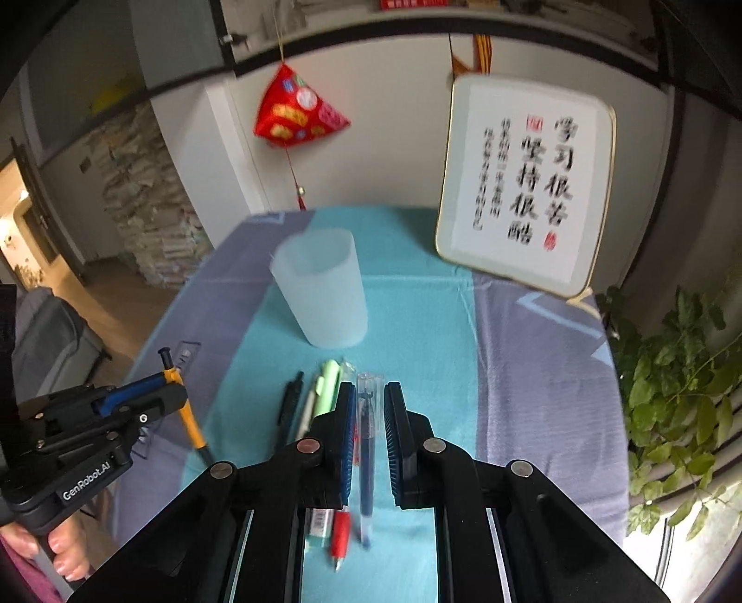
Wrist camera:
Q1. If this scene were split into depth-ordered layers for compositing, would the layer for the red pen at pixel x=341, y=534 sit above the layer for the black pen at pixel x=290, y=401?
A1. yes

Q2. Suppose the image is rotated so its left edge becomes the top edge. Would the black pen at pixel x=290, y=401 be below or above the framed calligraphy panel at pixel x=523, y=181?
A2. above

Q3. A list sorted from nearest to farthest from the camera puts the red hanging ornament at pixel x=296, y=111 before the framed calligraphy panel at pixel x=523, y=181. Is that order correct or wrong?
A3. wrong

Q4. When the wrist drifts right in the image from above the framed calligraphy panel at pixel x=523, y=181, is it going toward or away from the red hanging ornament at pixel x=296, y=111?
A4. away from

